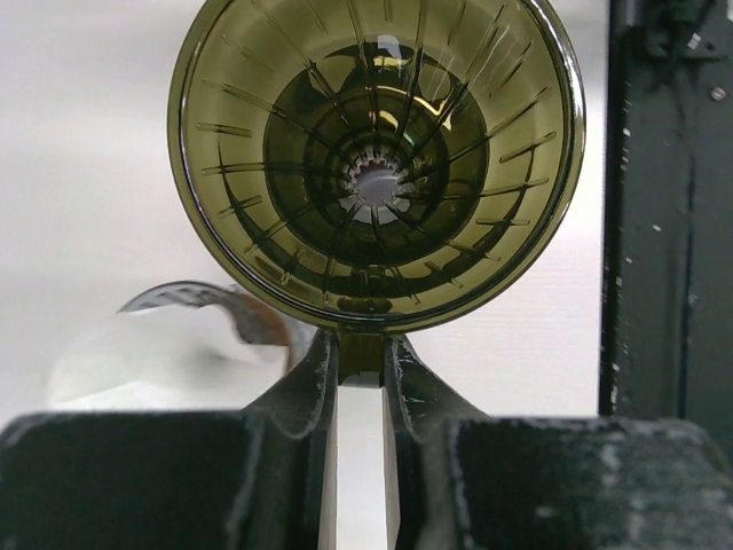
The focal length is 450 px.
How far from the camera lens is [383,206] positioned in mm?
192

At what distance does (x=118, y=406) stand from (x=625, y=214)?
0.426 m

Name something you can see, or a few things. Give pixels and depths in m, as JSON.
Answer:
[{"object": "olive dripper", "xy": [378, 160], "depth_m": 0.190}, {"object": "white filter", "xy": [149, 358], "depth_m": 0.272}]

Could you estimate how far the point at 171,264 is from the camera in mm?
426

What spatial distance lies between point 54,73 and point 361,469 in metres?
0.523

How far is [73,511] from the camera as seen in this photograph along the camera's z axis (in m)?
0.030

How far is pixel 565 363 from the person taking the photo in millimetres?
403

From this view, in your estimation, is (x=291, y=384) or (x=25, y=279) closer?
(x=291, y=384)

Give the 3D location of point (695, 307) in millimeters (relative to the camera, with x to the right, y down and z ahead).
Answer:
(290, 26, 394)

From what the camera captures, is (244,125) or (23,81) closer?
(244,125)

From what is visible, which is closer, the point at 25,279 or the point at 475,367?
the point at 475,367

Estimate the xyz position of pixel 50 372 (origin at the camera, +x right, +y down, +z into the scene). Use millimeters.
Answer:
(-310, 92, 430)

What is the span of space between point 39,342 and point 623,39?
623 millimetres

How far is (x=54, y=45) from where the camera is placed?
44.0cm

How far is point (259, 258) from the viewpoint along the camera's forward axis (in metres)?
0.136

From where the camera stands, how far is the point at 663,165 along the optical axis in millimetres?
400

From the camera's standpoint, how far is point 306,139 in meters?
0.176
